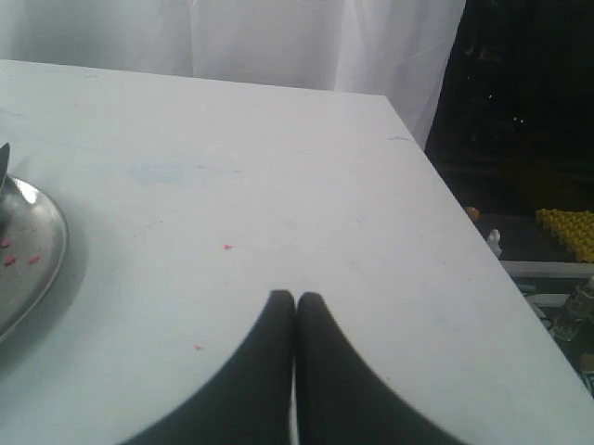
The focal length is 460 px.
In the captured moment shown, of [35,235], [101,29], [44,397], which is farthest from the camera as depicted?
[101,29]

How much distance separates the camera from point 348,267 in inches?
15.87

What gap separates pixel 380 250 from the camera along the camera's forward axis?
0.427 m

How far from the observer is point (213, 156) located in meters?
0.534

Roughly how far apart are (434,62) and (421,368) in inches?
23.57

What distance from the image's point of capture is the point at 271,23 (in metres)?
0.716

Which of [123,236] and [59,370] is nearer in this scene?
[59,370]

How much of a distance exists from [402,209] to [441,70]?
0.411 meters

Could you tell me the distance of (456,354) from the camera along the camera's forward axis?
0.337 metres

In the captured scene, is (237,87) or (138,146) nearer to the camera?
(138,146)

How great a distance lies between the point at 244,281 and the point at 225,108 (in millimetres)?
338

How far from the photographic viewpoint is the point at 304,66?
762mm

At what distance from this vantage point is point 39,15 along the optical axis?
2.187 feet

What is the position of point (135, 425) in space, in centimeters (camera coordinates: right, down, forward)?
(-9.4, 13.0, 26.9)

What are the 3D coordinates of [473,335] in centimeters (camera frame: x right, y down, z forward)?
(13.7, 10.3, 35.4)

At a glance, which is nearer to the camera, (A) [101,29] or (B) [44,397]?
(B) [44,397]

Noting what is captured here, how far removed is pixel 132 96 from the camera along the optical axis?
0.638 m

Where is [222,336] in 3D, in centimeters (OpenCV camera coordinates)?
(-5.2, 9.7, 32.7)

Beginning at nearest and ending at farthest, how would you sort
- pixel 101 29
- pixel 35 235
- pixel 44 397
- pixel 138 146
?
pixel 44 397 < pixel 35 235 < pixel 138 146 < pixel 101 29

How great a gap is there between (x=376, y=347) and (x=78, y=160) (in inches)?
14.22

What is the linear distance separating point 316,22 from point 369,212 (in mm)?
385

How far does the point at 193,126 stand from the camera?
589 millimetres

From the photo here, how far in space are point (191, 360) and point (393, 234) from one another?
231 millimetres
